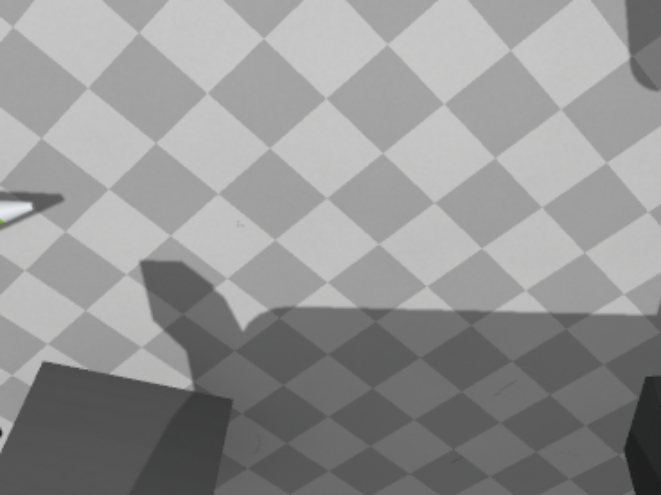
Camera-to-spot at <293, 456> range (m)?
0.186 m.
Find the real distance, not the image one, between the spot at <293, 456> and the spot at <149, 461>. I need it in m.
0.038 m.
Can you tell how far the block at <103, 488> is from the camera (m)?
0.152 m.
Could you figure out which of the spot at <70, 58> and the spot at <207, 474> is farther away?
The spot at <207, 474>.
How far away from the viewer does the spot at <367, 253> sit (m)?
0.151 m.
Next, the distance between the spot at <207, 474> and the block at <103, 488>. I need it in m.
0.019 m.
